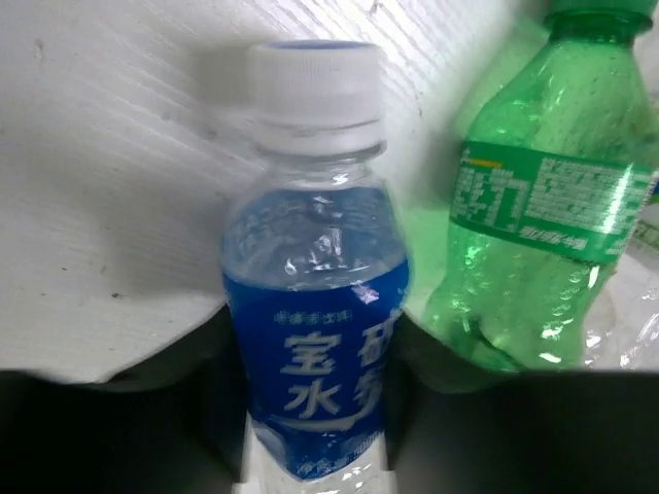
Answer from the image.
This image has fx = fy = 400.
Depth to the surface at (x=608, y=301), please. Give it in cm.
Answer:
about 19.9 cm
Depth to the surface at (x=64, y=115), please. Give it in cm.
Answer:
about 10.1 cm
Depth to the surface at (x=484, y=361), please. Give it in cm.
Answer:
about 14.9 cm
